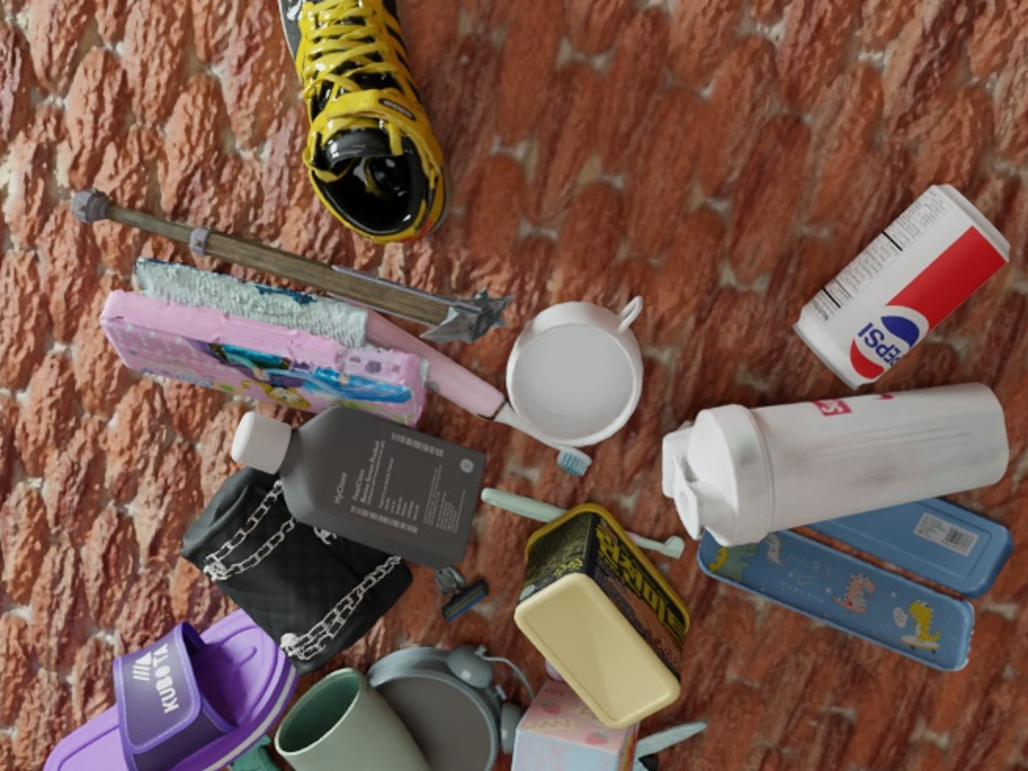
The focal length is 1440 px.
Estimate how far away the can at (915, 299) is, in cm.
95.8
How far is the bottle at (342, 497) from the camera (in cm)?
101.0
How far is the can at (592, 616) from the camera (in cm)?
103.9
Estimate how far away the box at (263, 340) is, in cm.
103.1
